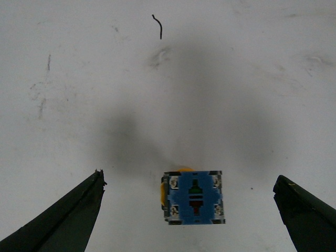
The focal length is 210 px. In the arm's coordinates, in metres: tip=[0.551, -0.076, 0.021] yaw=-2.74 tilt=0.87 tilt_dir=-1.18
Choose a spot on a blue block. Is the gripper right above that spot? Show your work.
Blue block: at (194, 197)
Spot straight below the gripper: (182, 177)
Error right in the image ≈ 0.006 m
Error up in the image ≈ -0.010 m
Image right, in the arm's axes = (cos(yaw), sin(yaw)) = (cos(-2.74), sin(-2.74)) = (-0.920, -0.391)
Image up, in the arm's axes = (-sin(yaw), cos(yaw)) = (0.391, -0.920)
Move = error right × image right + error up × image up = 0.006 × (-0.920, -0.391) + (-0.010) × (0.391, -0.920) = (-0.009, 0.007) m
Goal = tip + move = (0.551, -0.076) + (-0.009, 0.007) = (0.542, -0.069) m
Distance to move = √((-0.009)² + 0.007²) = 0.011 m
Lined up (within 0.02 m)? 0.011 < 0.02, so yes
